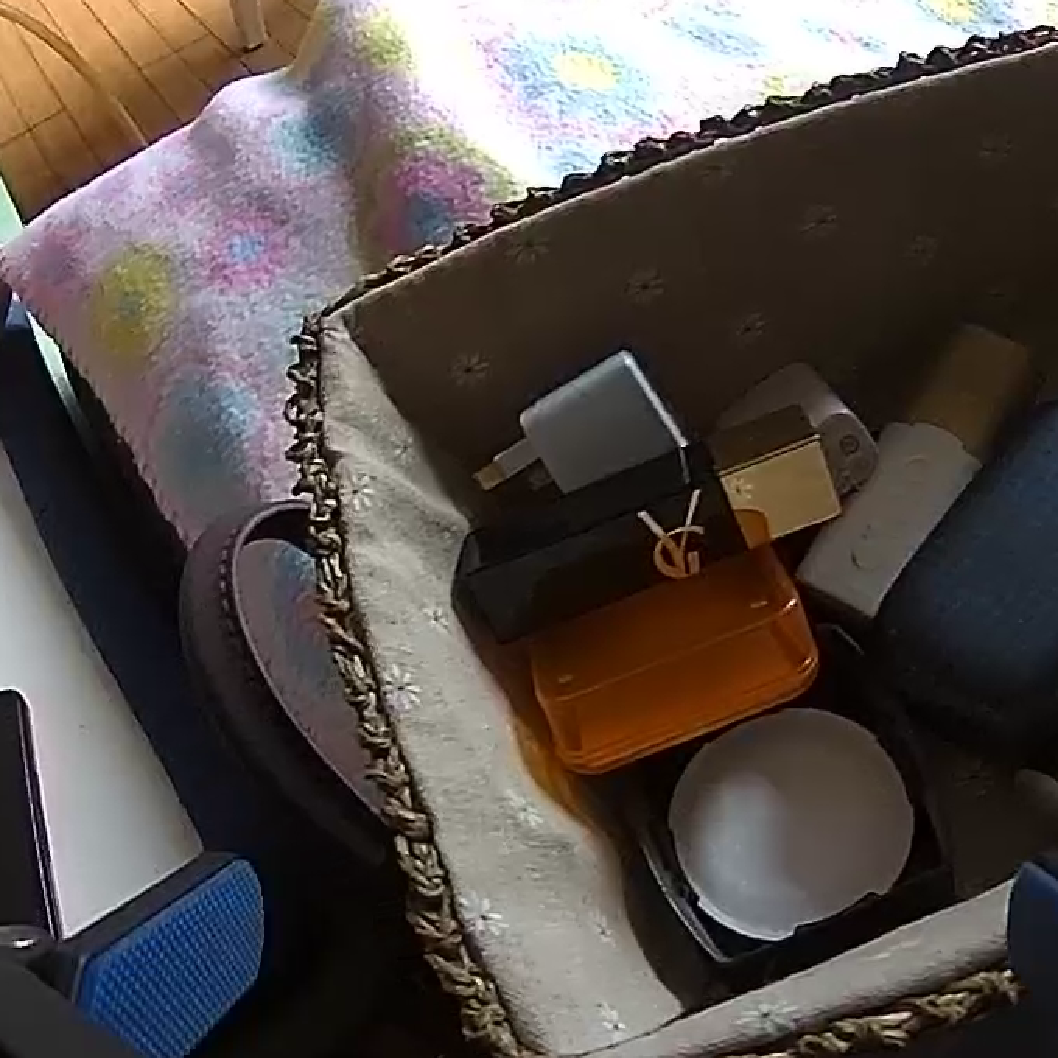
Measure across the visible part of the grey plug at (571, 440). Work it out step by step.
Physical span ≈ 2.3 cm
Endpoints: (545, 394), (596, 483)
Span in pixels = √((596 − 545)² + (483 − 394)²) = 103 px
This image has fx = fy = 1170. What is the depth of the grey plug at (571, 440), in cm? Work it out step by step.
Distance = focal length × physical span / span in pixels = 1170 × 2.3 / 103 = 26.1 cm
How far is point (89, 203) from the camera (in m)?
0.45
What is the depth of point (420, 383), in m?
0.27
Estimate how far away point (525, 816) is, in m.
0.21
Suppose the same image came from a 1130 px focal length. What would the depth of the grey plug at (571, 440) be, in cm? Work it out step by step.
Distance = focal length × physical span / span in pixels = 1130 × 2.3 / 103 = 25.2 cm
